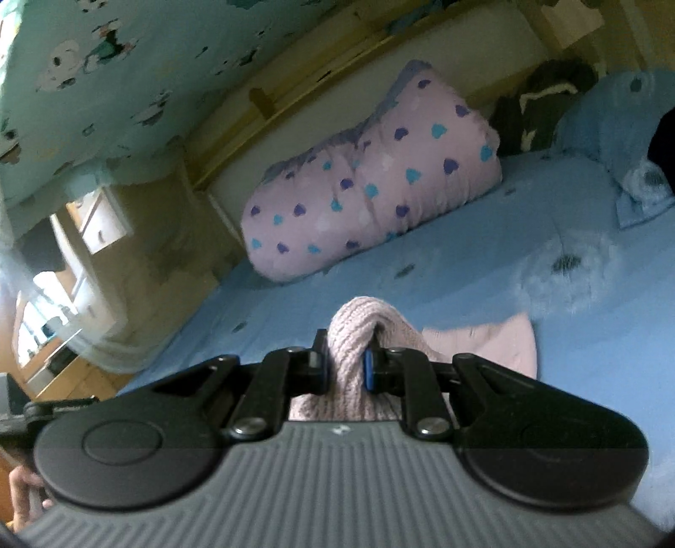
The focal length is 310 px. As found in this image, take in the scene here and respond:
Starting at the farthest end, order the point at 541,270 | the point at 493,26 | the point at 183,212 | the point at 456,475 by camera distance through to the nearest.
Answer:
the point at 183,212 → the point at 493,26 → the point at 541,270 → the point at 456,475

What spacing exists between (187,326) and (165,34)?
1180mm

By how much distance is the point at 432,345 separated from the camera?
1.270 ft

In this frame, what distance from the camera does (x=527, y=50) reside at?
918mm

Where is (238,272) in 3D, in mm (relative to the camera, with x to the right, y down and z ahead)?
(-570, 55, 1658)

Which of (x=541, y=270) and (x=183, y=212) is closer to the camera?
(x=541, y=270)

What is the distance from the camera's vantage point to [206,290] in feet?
4.969

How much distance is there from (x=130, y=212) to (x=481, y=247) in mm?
1432

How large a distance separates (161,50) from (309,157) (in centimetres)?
60.5

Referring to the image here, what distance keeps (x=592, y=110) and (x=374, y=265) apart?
739 millimetres

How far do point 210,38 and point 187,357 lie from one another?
1.040m

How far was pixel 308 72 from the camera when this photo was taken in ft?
3.988

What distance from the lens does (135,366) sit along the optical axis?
1023 millimetres

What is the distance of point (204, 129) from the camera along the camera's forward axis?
1.472 meters

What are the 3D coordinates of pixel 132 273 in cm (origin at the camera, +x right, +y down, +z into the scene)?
(-91.6, 5.0, 115.0)

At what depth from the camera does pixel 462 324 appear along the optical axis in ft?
1.316

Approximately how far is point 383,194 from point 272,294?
0.566 m

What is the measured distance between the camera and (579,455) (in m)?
0.037

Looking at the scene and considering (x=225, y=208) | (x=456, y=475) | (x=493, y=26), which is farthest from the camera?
(x=225, y=208)

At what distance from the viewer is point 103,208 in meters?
1.205

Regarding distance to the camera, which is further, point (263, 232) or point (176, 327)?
point (176, 327)

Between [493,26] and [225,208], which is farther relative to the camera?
[225,208]

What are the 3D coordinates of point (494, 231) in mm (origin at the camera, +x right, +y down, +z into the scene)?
(310, -63, 587)
